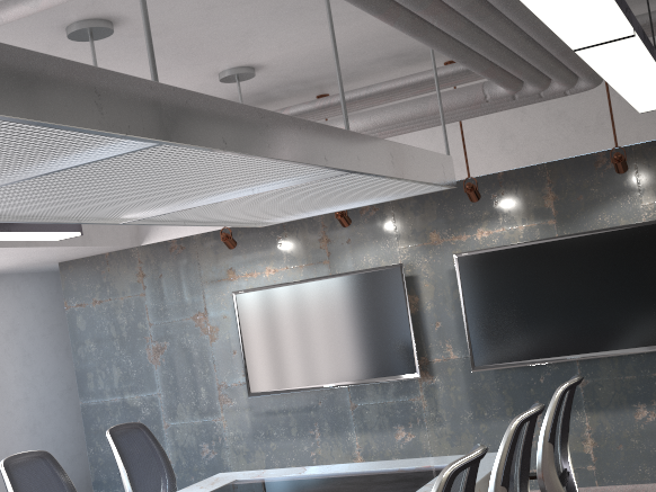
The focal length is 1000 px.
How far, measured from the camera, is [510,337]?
792cm

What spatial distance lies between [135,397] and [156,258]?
1369mm

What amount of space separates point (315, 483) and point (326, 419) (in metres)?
3.25

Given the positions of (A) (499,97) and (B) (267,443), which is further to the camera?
(B) (267,443)

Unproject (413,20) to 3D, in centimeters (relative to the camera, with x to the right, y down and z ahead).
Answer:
(35, -93, 425)

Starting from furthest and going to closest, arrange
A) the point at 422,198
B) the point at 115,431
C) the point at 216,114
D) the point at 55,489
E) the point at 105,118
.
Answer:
the point at 422,198, the point at 115,431, the point at 55,489, the point at 216,114, the point at 105,118

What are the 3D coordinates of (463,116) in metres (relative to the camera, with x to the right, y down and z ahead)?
(0.90, -0.86, 6.83)

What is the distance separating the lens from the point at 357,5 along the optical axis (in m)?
3.82

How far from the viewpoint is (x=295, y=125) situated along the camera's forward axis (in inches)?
162

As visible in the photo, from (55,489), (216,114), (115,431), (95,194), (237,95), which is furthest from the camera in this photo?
(237,95)

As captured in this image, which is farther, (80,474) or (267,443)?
(80,474)

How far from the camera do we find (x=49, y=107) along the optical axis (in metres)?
2.64

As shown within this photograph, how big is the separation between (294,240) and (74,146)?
225 inches

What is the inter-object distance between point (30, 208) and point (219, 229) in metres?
4.83

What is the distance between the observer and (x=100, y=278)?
9603 mm

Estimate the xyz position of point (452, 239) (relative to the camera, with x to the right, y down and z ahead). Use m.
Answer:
(1.01, -0.05, 8.23)

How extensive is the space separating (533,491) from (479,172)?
2.57 m

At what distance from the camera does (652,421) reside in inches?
300

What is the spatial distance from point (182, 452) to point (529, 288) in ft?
11.9

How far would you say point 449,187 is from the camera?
240 inches

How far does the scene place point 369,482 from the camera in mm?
5232

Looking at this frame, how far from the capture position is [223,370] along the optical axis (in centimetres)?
907

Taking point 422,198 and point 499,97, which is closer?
point 499,97
